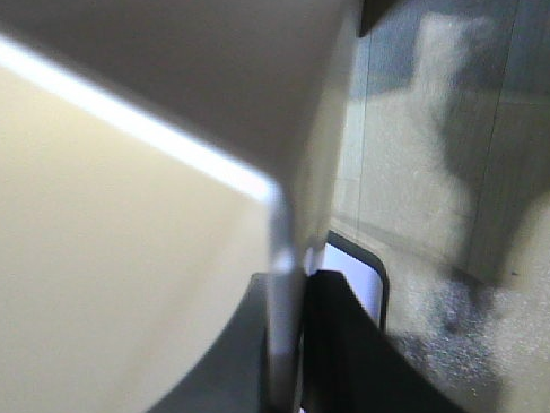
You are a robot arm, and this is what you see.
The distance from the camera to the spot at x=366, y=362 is 86 millimetres.
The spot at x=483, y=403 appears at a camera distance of 834 millimetres.
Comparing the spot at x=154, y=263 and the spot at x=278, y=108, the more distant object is the spot at x=154, y=263.
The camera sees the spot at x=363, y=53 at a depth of 648 millimetres.
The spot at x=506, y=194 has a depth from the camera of 664 millimetres.
